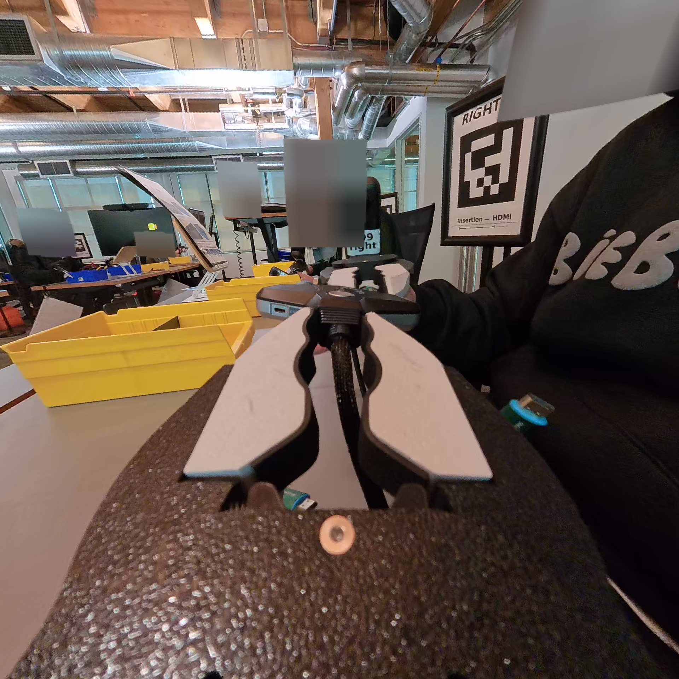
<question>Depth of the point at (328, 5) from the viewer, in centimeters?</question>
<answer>Estimated at 276.9 centimeters.</answer>
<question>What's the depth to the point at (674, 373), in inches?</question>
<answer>The camera is 7.9 inches from the point at (674, 373).</answer>
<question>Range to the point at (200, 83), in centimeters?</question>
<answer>Approximately 299.7 centimeters.</answer>
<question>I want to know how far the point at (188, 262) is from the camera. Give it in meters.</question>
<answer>That's 4.639 meters.</answer>
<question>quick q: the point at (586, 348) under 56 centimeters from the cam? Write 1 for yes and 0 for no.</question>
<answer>1</answer>
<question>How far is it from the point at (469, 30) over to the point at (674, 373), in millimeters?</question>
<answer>Straight line: 4692 millimeters.</answer>
